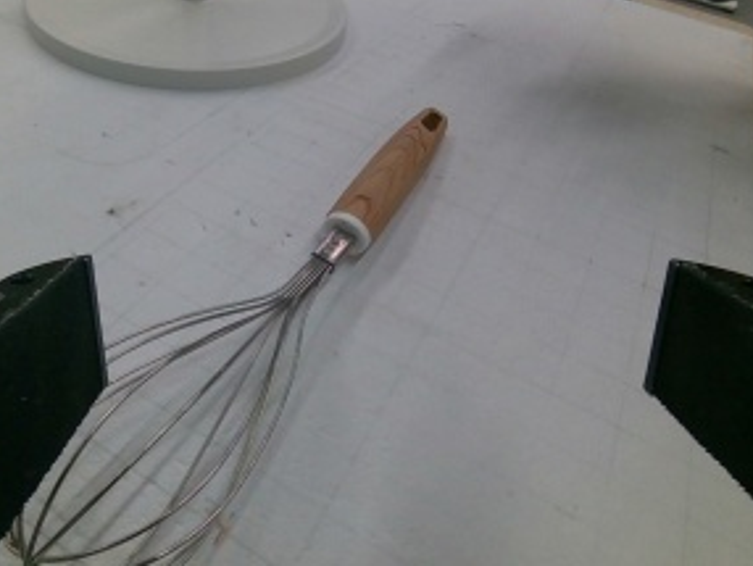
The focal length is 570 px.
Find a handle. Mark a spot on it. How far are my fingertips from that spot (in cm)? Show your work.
Where the fingertips would meet: pixel (367, 288), depth ≈ 11.4 cm
Handle: pixel (362, 211), depth ≈ 22.6 cm
Ahead = object depth − fingertip depth = 22.6 − 11.4 = 11.2 cm
Right of the fingertips ≈ 0.7 cm
Down from the fingertips ≈ -2.3 cm
Total distance = √(ahead² + right² + down²) = √(11.2² + 0.7² + (-2.3)²) = 11.5 cm
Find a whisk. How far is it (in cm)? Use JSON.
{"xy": [138, 493], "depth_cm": 15.9}
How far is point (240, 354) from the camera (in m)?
0.197
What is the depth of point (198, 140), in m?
0.284
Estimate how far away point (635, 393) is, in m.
0.205
